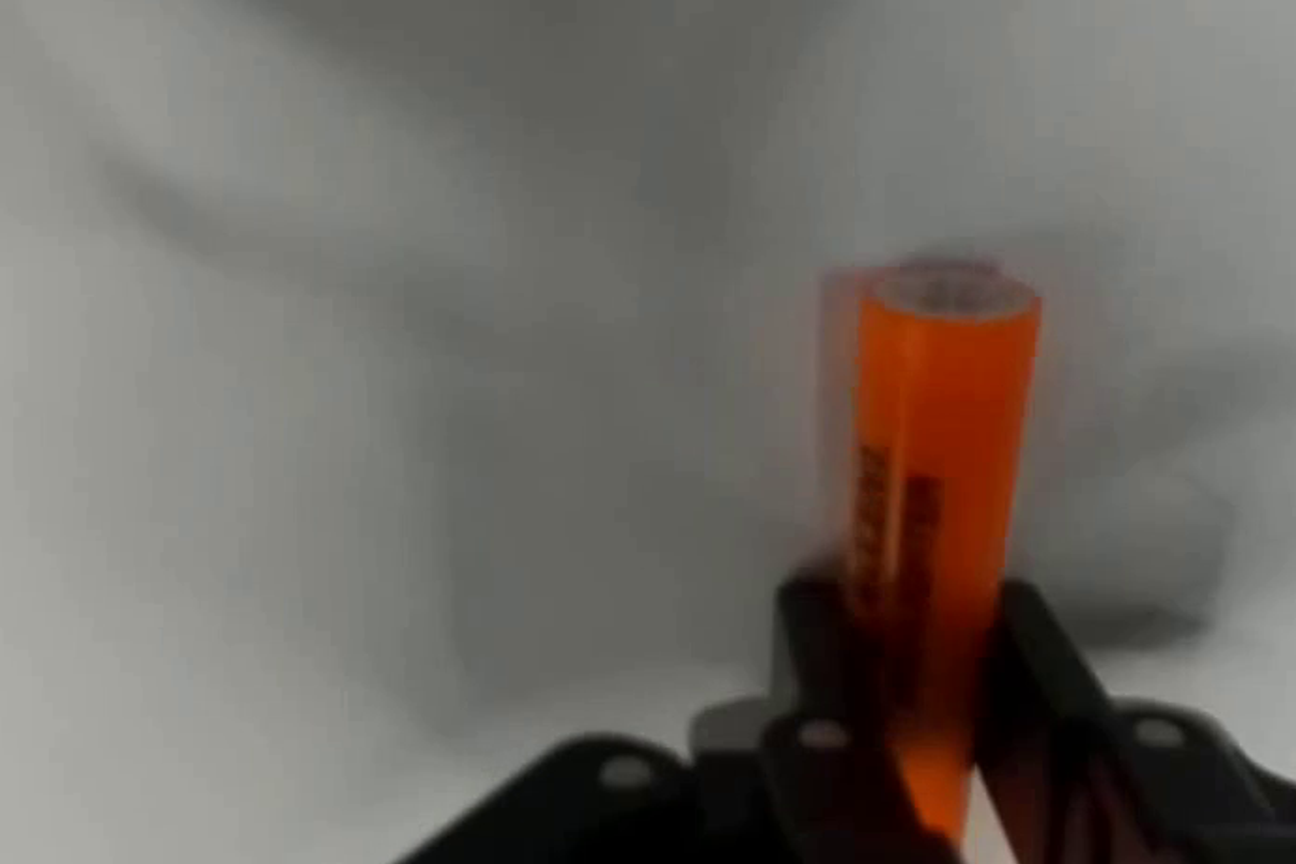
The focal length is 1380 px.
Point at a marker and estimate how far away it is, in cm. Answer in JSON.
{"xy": [949, 318], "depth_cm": 13.1}
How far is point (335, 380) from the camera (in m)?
0.15
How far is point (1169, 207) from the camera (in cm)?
14.2
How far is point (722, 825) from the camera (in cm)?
12.2
